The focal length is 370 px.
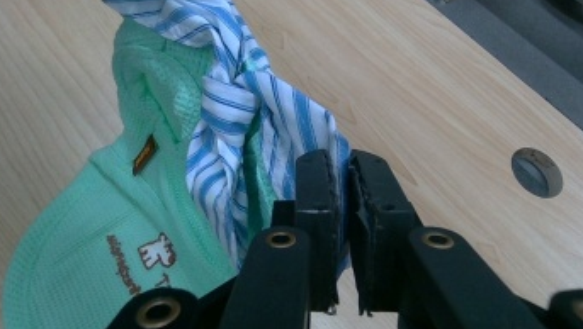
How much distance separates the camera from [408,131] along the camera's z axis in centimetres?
31.5

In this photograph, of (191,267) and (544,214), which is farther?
(544,214)

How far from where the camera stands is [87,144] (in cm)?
27.1

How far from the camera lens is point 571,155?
327mm

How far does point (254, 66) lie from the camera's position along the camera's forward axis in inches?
4.27

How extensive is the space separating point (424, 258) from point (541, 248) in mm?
280

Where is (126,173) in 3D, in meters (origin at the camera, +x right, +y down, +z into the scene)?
(-0.112, 0.006, 0.256)

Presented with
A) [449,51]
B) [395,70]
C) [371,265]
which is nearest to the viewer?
[371,265]

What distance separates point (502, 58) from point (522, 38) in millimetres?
158

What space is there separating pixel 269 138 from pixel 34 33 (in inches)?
12.16

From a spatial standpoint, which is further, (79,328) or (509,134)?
(509,134)

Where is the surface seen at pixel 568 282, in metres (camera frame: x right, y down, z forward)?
(0.210, 0.089, 0.270)

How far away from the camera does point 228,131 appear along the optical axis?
4.04 inches

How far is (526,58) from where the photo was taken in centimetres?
120.7

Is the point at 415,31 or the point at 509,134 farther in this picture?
the point at 415,31

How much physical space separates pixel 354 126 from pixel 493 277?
25.6 centimetres

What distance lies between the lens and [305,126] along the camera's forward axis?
0.306ft

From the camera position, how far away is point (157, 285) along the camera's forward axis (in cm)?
23.0

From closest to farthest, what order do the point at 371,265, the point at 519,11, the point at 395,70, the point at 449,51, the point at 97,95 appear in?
the point at 371,265 < the point at 97,95 < the point at 395,70 < the point at 449,51 < the point at 519,11

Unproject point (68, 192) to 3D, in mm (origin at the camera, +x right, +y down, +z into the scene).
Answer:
(-148, 19, 252)

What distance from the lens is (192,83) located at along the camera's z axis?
142 mm

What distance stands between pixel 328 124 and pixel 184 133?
0.274ft
